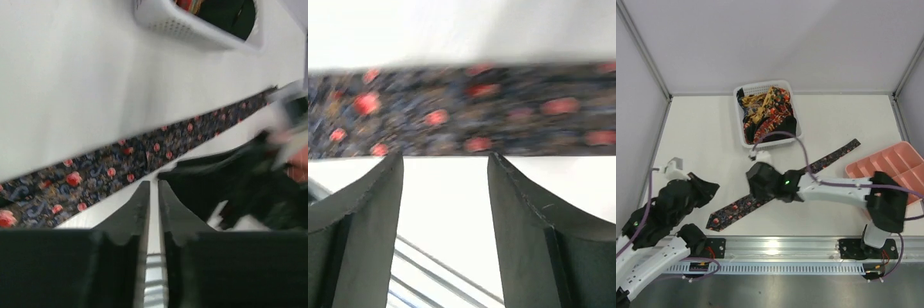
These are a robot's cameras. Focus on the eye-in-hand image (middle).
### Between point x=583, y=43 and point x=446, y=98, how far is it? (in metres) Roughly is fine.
0.10 m

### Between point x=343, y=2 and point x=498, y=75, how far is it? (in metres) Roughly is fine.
0.13 m

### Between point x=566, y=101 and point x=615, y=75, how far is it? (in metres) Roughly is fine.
0.03 m

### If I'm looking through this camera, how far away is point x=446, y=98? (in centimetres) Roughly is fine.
23 cm

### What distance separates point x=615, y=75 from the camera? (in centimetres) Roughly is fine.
21 cm

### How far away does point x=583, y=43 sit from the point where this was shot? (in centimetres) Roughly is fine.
21 cm

